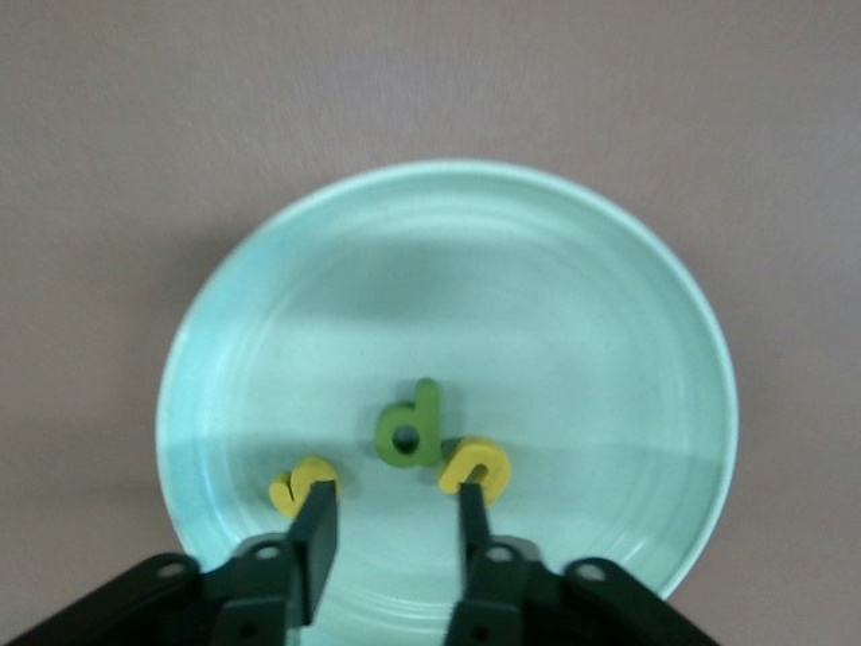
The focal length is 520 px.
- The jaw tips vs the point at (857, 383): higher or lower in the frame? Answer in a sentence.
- In the frame, the jaw tips appear lower than the point at (857, 383).
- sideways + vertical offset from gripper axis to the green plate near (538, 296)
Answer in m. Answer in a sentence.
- The sideways and vertical offset from the gripper's axis to the green plate near (538, 296) is 0.049 meters to the right and 0.067 meters up.
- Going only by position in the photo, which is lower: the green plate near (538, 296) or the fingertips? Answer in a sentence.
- The fingertips are lower in the photo.
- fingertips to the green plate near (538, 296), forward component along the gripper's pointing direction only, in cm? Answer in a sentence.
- The approach depth from the fingertips to the green plate near (538, 296) is about 3.1 centimeters.
